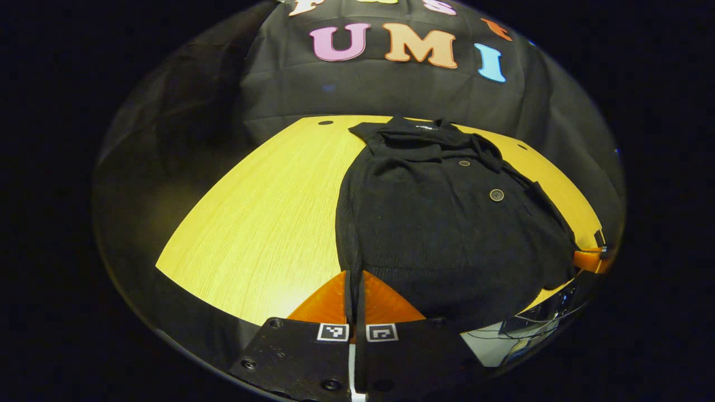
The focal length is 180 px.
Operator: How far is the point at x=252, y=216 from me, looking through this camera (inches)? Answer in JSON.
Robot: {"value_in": 7.4}
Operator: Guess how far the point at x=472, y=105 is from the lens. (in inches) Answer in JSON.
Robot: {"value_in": 23.4}
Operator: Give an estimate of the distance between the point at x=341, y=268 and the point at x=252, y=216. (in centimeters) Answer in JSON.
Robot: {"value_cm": 13.1}
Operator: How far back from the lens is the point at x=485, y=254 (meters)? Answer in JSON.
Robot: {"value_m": 0.133}
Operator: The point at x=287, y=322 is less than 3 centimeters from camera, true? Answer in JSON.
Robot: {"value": false}
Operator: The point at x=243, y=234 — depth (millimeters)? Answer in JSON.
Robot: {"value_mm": 165}
